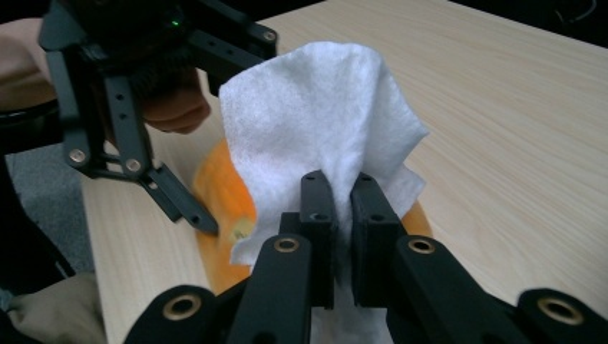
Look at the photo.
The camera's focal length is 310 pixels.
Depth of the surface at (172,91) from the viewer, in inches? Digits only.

7.3

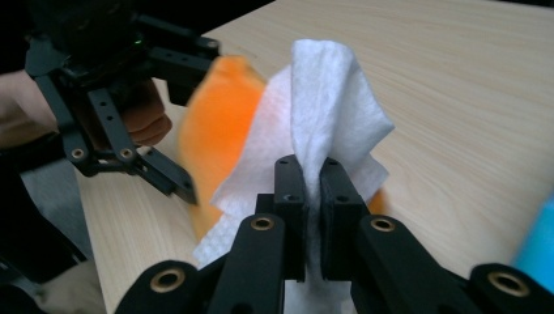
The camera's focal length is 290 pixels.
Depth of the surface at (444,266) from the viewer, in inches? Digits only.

7.3

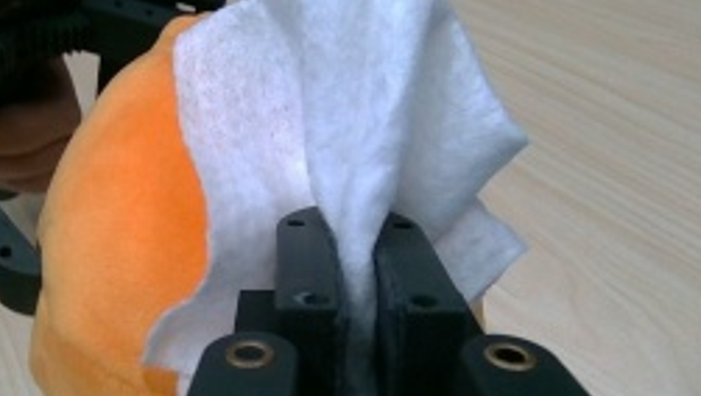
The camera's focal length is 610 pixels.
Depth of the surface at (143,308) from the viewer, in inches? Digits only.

4.1

